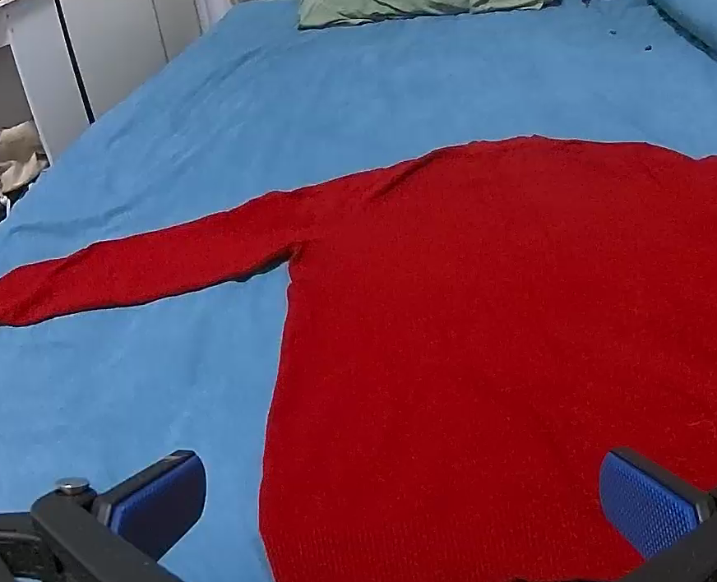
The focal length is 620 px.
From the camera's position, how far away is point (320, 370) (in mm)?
433

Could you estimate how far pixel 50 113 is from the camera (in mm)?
1185

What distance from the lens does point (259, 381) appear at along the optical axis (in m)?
0.443

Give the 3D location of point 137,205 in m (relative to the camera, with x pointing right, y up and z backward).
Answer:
(-0.281, 0.110, -0.740)

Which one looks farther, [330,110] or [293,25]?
[293,25]

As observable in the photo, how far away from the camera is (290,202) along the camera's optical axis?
2.099ft

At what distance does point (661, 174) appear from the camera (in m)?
0.603

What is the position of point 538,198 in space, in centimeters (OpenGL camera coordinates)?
(17.8, 9.3, -58.9)

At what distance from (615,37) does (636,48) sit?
9.5cm

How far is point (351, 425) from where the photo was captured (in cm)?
38.6

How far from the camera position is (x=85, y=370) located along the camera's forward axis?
48.5 cm

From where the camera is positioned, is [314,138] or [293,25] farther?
[293,25]

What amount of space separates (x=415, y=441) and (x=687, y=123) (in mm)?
629

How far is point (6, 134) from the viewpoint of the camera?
1147mm

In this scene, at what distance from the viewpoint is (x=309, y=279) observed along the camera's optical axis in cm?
52.2

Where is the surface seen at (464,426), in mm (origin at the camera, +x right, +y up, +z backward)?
(66, -84, -373)

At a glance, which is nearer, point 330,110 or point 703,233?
point 703,233

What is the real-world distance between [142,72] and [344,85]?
94.6 cm

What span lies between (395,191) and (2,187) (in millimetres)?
1003

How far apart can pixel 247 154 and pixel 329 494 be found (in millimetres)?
576

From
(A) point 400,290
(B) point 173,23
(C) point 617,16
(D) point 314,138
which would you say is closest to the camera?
(A) point 400,290

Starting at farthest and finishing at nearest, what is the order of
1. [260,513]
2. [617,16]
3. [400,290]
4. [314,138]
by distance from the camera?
[617,16] > [314,138] > [400,290] > [260,513]
